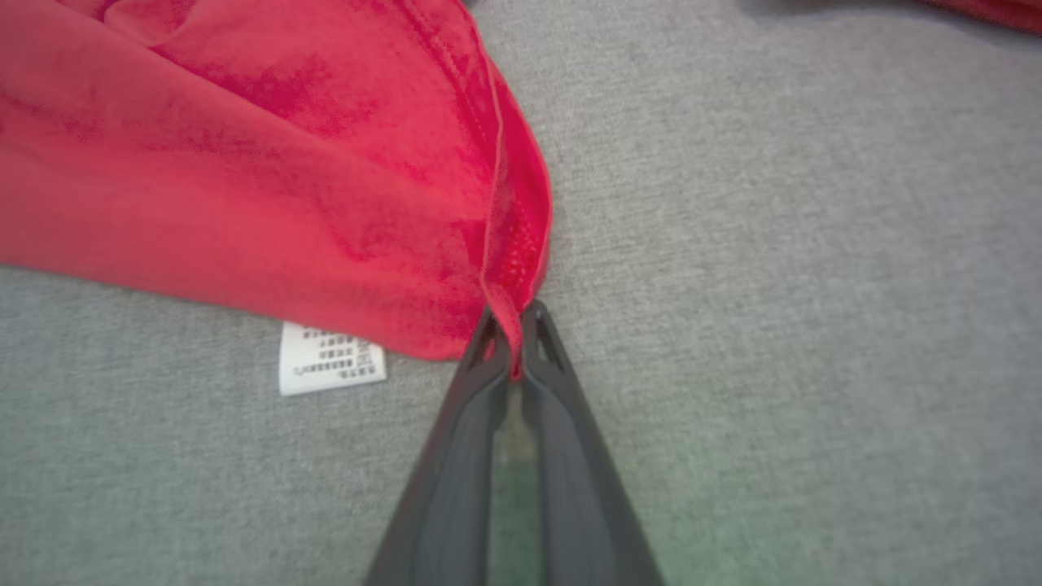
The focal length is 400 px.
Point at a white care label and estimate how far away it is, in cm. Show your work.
Pixel: (333, 369)
Endpoints: (278, 359), (385, 359)
Span in pixels = 385 − 278 = 107 px
Real span ≈ 2.7 cm
Distance = focal length × real span ÷ span in pixels = 400 × 2.7 ÷ 107 = 10.1 cm
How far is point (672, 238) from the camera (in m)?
0.100
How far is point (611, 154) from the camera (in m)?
0.110
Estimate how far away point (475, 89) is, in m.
0.116
